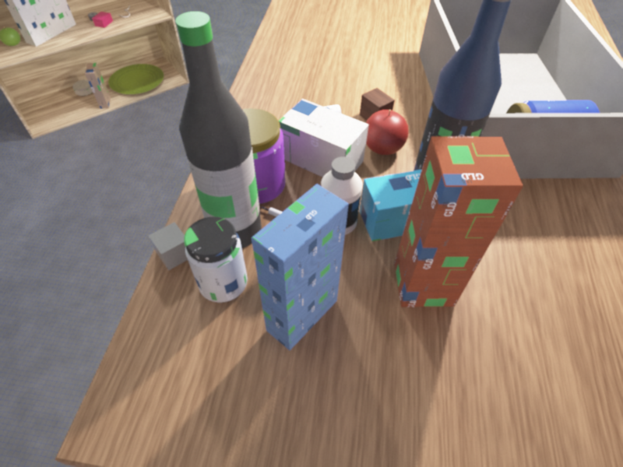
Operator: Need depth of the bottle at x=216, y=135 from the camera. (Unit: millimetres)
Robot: Along the camera's viewing axis, the bottle at x=216, y=135 is 450 mm out.
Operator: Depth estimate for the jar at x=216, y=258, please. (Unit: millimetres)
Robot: As far as I can tell, the jar at x=216, y=258 is 475 mm from the camera.
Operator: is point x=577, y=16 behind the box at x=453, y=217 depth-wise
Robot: yes
